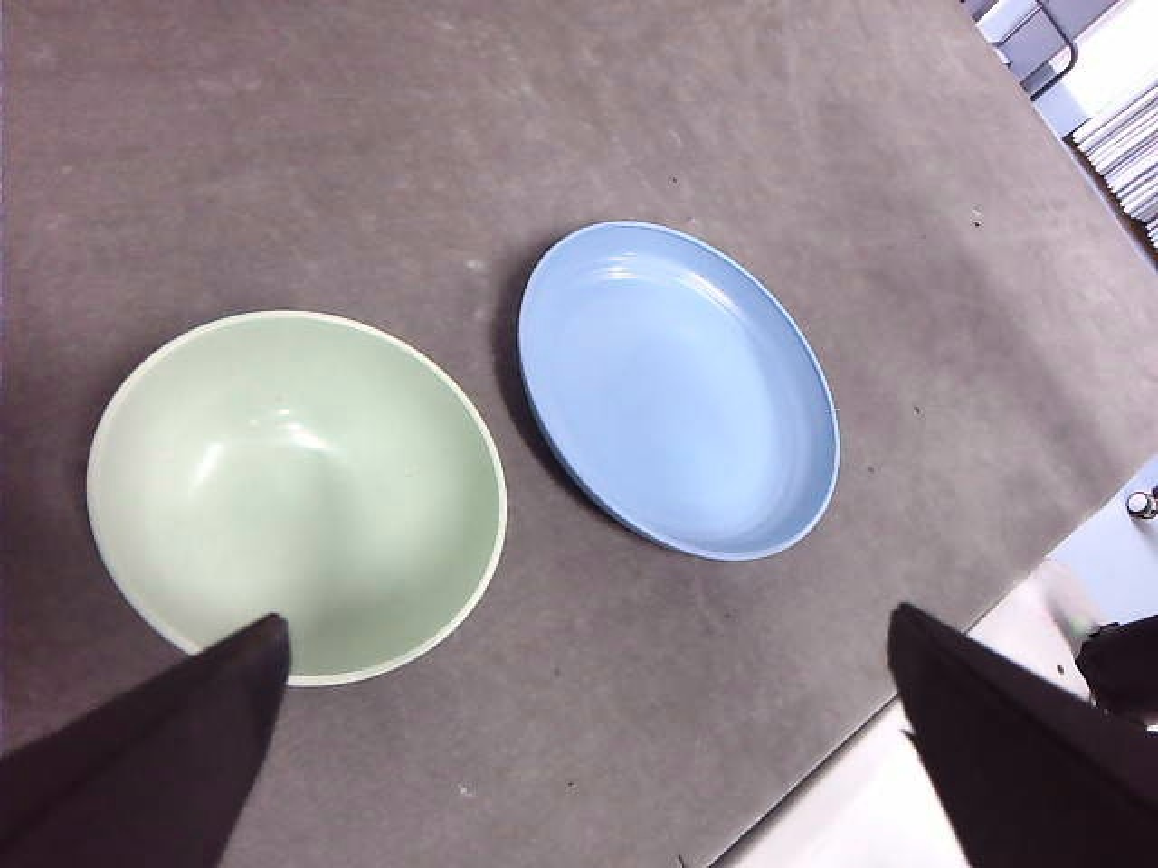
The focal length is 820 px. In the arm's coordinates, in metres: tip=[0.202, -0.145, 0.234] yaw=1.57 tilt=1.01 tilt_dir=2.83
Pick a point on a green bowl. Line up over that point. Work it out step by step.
Green bowl: pixel (292, 465)
Going straight down, the gripper lands at: (329, 832)
Error right in the image ≈ -0.040 m
Error up in the image ≈ 0.131 m
Image right, in the arm's axes = (cos(yaw), sin(yaw)) = (cos(1.57), sin(1.57)) = (0.001, 1.000)
Image up, in the arm's axes = (-sin(yaw), cos(yaw)) = (-1.000, 0.001)
Move = error right × image right + error up × image up = -0.040 × (0.001, 1.000) + 0.131 × (-1.000, 0.001) = (-0.131, -0.040) m
Goal = tip + move = (0.202, -0.145) + (-0.131, -0.040) = (0.071, -0.185) m
Distance to move = √((-0.131)² + (-0.040)²) = 0.137 m
Lined up before moving (within 0.02 m)? 0.137 ≥ 0.02, so no
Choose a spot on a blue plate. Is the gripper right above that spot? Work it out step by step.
Blue plate: pixel (677, 389)
Going straight down, the gripper lands at: (329, 832)
Error right in the image ≈ 0.146 m
Error up in the image ≈ 0.226 m
Image right, in the arm's axes = (cos(yaw), sin(yaw)) = (cos(1.57), sin(1.57)) = (0.001, 1.000)
Image up, in the arm's axes = (-sin(yaw), cos(yaw)) = (-1.000, 0.001)
Move = error right × image right + error up × image up = 0.146 × (0.001, 1.000) + 0.226 × (-1.000, 0.001) = (-0.226, 0.146) m
Goal = tip + move = (0.202, -0.145) + (-0.226, 0.146) = (-0.024, 0.001) m
Distance to move = √((-0.226)² + 0.146²) = 0.269 m
Lined up (within 0.02 m)? 0.269 ≥ 0.02, so no
